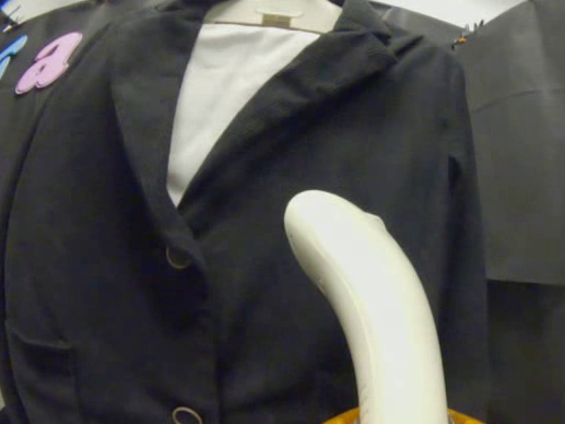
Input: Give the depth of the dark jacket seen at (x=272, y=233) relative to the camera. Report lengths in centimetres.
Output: Approx. 22.5 cm
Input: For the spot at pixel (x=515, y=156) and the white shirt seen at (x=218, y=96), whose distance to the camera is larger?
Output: The spot at pixel (x=515, y=156)
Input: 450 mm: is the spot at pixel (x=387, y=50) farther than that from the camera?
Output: No
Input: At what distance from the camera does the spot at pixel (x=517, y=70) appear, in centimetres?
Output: Approx. 53.0 cm
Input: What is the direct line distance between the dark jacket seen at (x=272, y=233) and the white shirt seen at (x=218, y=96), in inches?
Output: Approx. 5.1 in
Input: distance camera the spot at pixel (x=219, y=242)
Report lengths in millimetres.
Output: Approx. 221 mm
